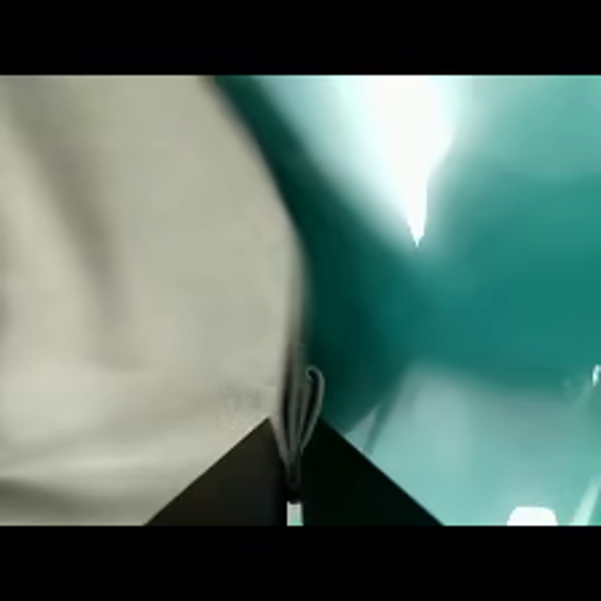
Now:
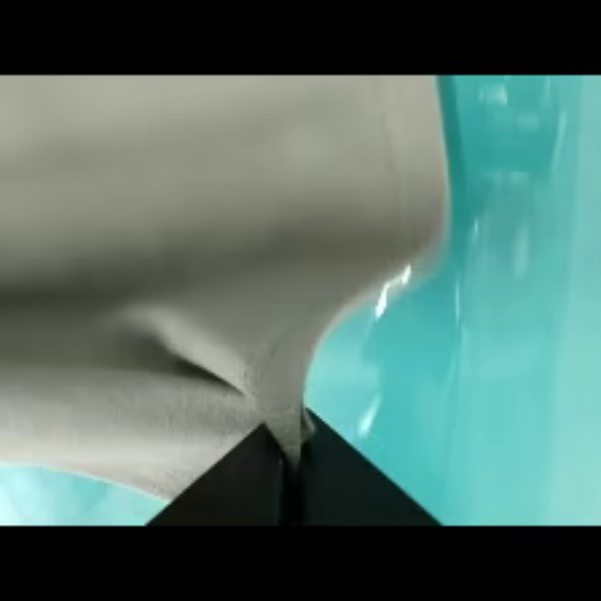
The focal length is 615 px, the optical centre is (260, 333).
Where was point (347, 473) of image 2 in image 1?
on the gripper
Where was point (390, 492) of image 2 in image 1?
on the gripper
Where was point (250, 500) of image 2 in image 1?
on the gripper
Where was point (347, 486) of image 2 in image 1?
on the gripper
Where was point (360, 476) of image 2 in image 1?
on the gripper
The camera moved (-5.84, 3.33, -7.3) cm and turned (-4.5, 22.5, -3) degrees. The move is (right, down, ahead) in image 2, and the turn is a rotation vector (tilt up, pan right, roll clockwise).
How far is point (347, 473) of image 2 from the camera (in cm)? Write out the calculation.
In image 1: it moves with the camera, so can't triangulate
Depth ≈ 12.3 cm
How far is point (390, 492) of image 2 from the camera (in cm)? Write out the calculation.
In image 1: it moves with the camera, so can't triangulate
Depth ≈ 11.5 cm
